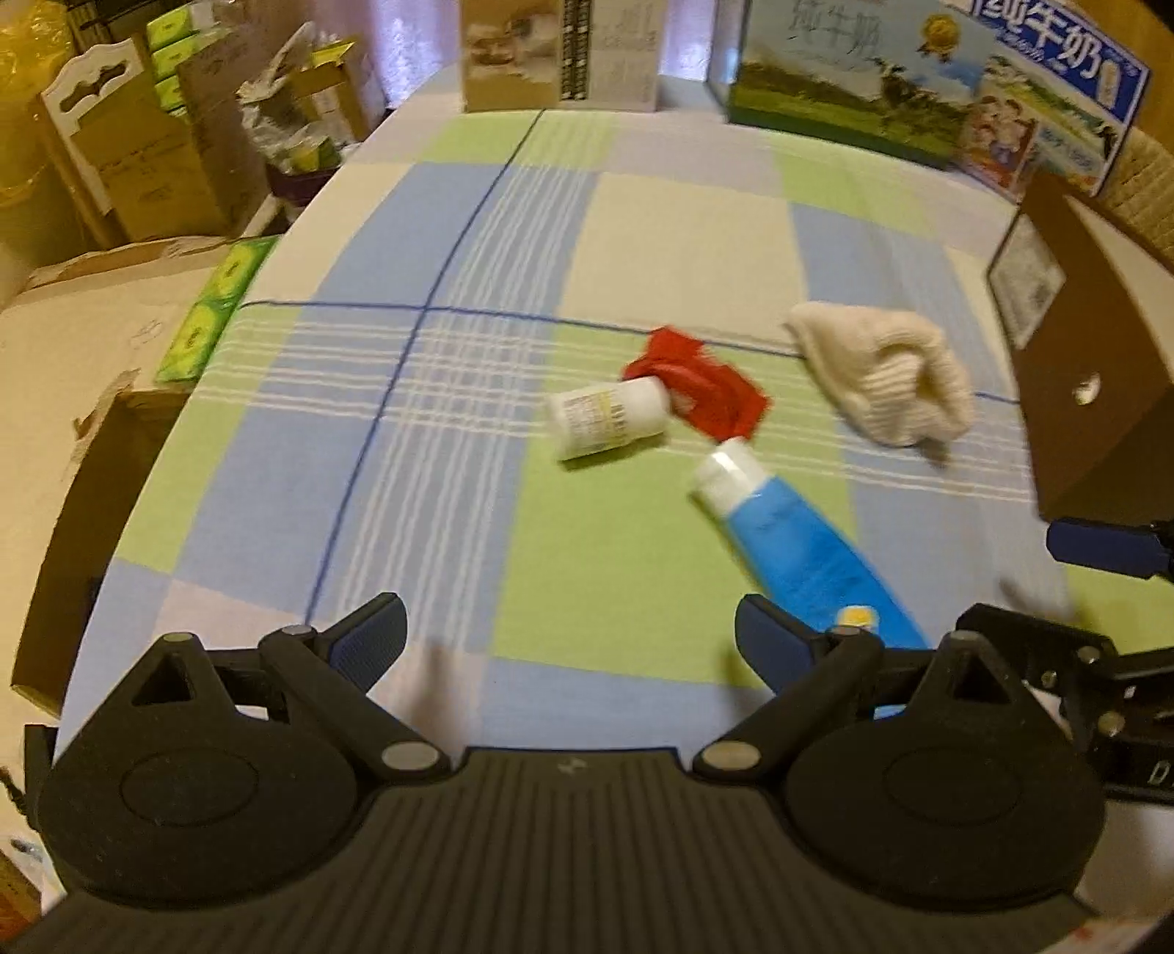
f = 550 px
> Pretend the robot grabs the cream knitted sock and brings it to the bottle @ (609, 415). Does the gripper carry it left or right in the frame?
Left
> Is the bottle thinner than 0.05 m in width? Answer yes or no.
Yes
